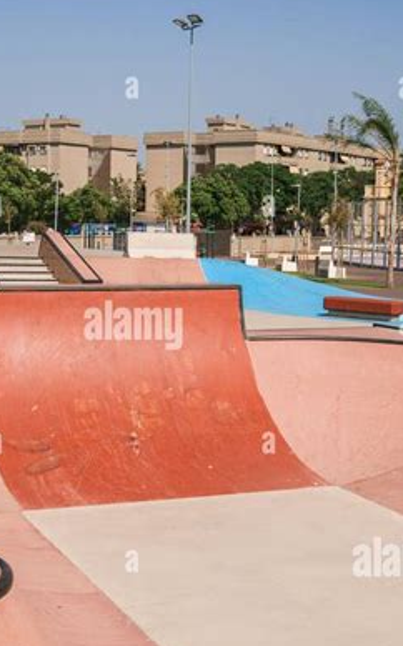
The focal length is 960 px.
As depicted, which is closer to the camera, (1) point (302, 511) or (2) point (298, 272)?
(1) point (302, 511)

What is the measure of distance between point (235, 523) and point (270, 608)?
93.4 inches

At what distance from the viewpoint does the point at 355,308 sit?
71.4 ft

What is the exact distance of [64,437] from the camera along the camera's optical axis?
39.7 ft

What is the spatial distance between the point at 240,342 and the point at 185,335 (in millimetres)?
869

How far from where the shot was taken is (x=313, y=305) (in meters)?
27.0

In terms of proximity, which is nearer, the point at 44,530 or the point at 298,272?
the point at 44,530

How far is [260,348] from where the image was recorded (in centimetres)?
1450

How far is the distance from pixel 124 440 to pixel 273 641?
502cm

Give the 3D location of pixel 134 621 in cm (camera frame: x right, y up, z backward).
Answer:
(-57, -253, -796)

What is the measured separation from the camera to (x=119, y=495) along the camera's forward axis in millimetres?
11505

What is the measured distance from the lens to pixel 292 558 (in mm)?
9653

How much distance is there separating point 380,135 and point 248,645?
27422 mm

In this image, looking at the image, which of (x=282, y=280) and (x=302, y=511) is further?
(x=282, y=280)

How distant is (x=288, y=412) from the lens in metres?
13.6

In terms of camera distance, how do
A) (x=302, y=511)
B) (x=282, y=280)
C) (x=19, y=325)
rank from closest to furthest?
1. (x=302, y=511)
2. (x=19, y=325)
3. (x=282, y=280)

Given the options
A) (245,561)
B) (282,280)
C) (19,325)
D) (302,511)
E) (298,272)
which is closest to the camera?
(245,561)

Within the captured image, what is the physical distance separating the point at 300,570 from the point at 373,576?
0.70m

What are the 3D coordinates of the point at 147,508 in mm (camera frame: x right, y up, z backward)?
(-640, -2203, -11235)

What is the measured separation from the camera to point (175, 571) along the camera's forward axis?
30.1 ft

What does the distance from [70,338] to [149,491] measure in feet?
9.13

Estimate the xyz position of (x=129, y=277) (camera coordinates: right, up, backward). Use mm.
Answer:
(-1977, 1242, -26028)

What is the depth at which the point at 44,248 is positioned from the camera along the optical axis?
2525 cm
